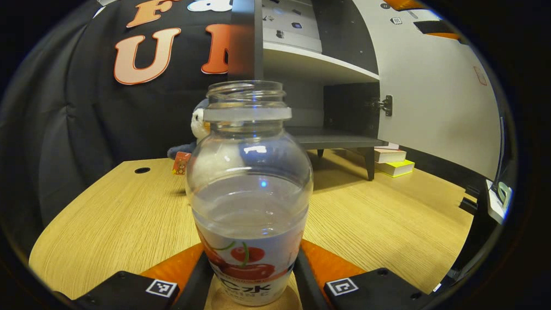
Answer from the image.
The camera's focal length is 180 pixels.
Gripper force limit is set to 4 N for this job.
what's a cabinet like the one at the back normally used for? It's used for storing things.
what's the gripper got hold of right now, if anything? It has a clear plastic bottle between its fingers.
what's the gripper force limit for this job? The gripper force limit is 4 N.
Looking at this photo, what's the depth of the plush penguin at (197, 127)? 28.3 cm
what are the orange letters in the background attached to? the black fabric backdrop
please estimate depth for point (366, 124) 44.5 cm
How do the bottle at (250, 193) and the cabinet at (339, 81) compare, which is closer to the camera? The bottle
Along the viewing direction, how far away is the wooden bench at (131, 220)? 21.0 cm
